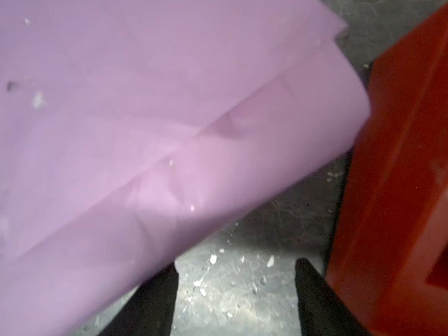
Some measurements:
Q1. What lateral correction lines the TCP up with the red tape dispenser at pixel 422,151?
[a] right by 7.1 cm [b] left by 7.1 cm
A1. a

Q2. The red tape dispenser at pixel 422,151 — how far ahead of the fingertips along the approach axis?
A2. 0.8 cm

